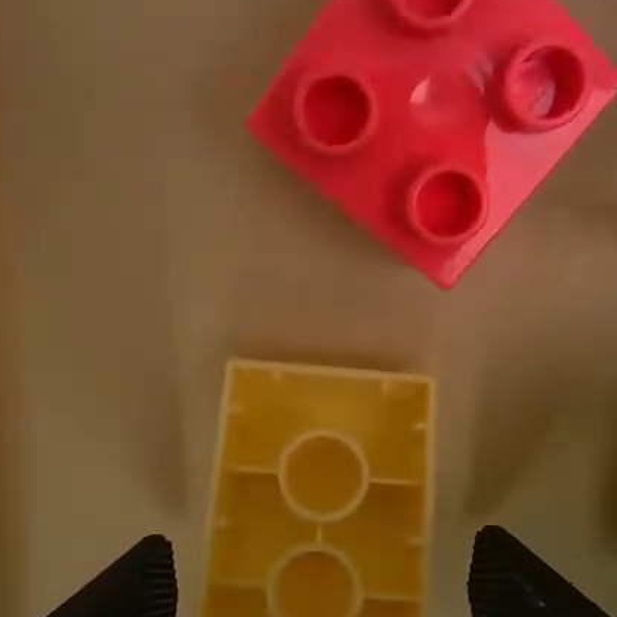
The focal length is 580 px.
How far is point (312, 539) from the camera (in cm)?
8.7
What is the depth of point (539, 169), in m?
0.070
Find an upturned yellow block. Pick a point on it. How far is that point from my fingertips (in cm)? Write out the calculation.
Where the fingertips would meet: pixel (324, 562), depth ~ 9.5 cm
Upturned yellow block: pixel (323, 549), depth ~ 8.5 cm
Ahead = object depth - fingertip depth = 8.5 - 9.5 = -1.0 cm
Right of the fingertips ~ 0.0 cm
Down from the fingertips ~ -0.6 cm
Straight-line distance = sqrt(ahead**2 + right**2 + down**2) = sqrt((-1.0)**2 + 0.0**2 + (-0.6)**2) = 1.2 cm
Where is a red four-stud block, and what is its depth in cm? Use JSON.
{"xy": [435, 120], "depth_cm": 6.9}
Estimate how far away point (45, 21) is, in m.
0.085
